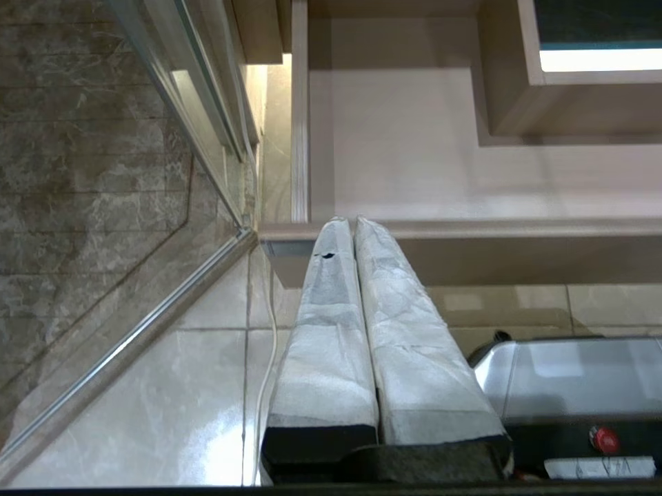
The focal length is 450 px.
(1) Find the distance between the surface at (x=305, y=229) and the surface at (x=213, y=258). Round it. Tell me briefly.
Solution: Straight line: 18 inches.
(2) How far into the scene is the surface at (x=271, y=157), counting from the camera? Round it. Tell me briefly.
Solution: Depth: 34 inches.
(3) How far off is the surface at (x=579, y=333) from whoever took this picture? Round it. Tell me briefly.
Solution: Looks like 31 inches.
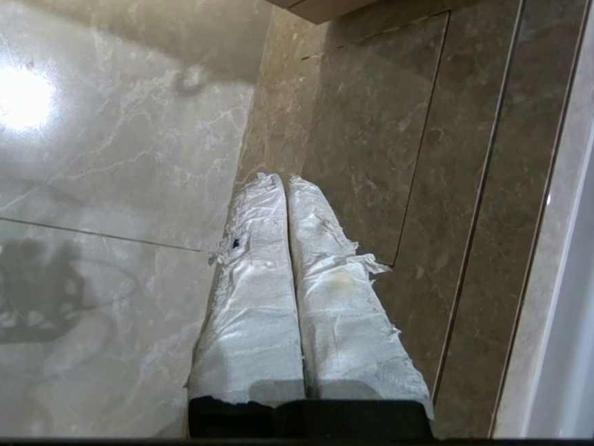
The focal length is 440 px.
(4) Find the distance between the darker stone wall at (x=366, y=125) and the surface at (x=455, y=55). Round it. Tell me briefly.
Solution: Straight line: 5 inches.
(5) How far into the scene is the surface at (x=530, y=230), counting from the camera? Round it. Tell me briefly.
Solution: Depth: 15 inches.
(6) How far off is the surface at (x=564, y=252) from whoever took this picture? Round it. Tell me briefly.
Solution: Looks like 16 inches.
